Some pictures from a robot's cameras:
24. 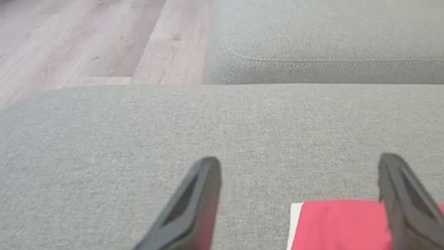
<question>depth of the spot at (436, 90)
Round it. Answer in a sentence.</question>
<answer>It's roughly 44 cm from the lens.</answer>
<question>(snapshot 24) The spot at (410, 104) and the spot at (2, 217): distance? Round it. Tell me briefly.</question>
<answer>Looks like 38 cm.</answer>
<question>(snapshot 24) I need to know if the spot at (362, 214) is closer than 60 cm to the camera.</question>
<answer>Yes.</answer>
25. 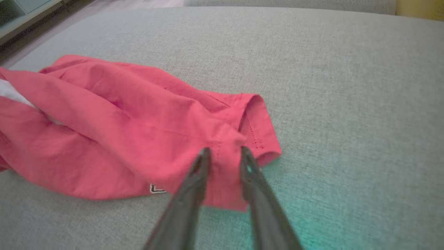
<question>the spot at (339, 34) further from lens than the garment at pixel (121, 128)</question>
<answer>Yes.</answer>
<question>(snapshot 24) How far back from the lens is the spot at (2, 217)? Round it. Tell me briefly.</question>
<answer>Close to 31 cm.</answer>
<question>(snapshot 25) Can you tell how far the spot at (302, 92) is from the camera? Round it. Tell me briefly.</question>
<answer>Roughly 15 cm.</answer>
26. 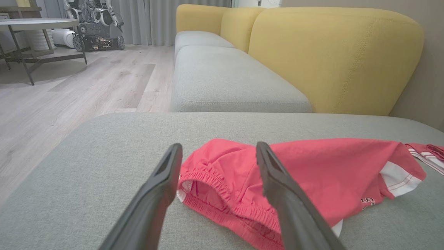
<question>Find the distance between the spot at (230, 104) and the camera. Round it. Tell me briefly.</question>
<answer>70 cm.</answer>
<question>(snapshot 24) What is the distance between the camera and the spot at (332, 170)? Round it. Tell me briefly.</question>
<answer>Depth: 31 cm.</answer>
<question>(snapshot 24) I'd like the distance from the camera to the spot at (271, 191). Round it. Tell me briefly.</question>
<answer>30 cm.</answer>
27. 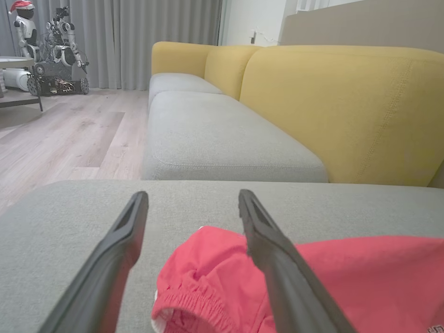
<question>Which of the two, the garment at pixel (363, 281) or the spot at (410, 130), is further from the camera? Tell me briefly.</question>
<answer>The spot at (410, 130).</answer>
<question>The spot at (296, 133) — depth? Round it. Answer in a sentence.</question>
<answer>The spot at (296, 133) sits about 101 cm away.</answer>
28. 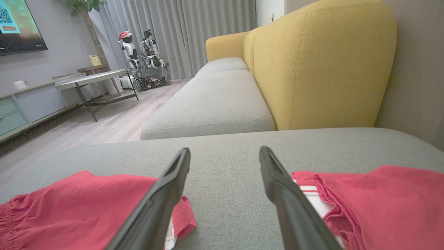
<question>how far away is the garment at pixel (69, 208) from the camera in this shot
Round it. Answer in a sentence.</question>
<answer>That's 25 cm.</answer>
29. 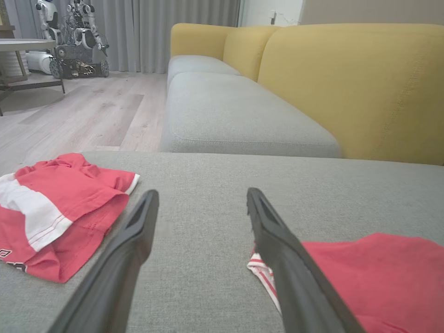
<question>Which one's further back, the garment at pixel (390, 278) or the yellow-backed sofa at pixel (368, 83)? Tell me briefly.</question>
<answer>The yellow-backed sofa, I'd say.</answer>
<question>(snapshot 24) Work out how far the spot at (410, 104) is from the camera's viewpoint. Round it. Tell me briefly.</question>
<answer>40 cm from the camera.</answer>
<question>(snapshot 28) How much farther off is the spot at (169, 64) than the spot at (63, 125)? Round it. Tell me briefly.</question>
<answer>Something like 167 cm.</answer>
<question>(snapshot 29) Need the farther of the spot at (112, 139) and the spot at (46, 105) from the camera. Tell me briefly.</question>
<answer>the spot at (46, 105)</answer>
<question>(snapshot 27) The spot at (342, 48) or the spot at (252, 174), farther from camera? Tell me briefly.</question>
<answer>the spot at (342, 48)</answer>
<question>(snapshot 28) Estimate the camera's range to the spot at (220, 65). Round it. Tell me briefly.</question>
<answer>About 202 cm.</answer>
